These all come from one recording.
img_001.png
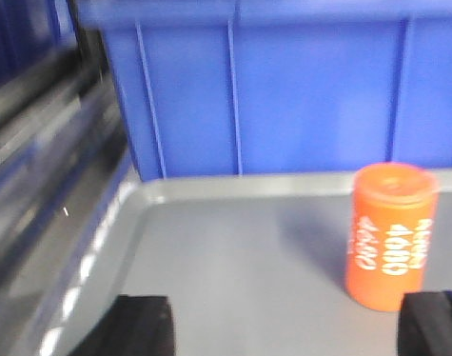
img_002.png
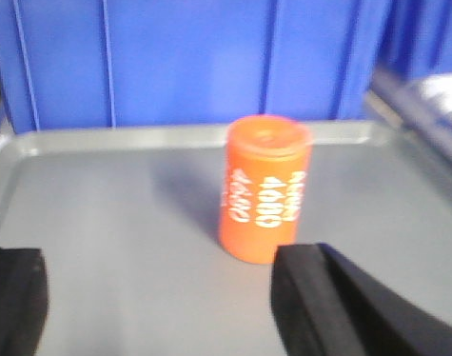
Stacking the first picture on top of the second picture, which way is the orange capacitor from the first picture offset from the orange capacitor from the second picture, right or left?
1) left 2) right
2)
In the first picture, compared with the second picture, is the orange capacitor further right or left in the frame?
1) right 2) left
1)
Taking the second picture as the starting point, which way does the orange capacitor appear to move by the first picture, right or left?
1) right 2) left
1)
